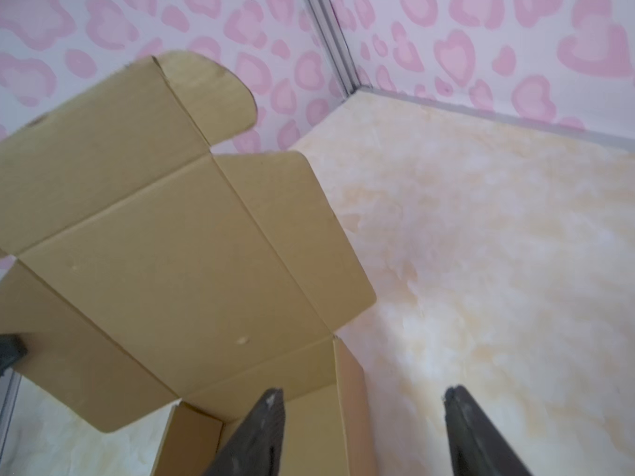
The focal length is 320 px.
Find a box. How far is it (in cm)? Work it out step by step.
Location: (185, 283)
Endpoints: (59, 399), (342, 230)
Size in pixels = sqrt((342 - 59)^2 + (399 - 230)^2) = 330 px
Physical size ≈ 22.7 cm
Distance = focal length * physical size / size in pixels = 320 * 22.7 / 330 = 22.0 cm
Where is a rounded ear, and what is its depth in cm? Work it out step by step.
Location: (213, 93)
Endpoints: (183, 106), (231, 72)
Size in pixels = sqrt((231 - 183)^2 + (106 - 72)^2) = 59 px
Physical size ≈ 2.9 cm
Distance = focal length * physical size / size in pixels = 320 * 2.9 / 59 = 15.7 cm
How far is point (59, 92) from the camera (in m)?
0.463
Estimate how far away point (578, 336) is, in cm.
22.7
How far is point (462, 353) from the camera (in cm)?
25.1
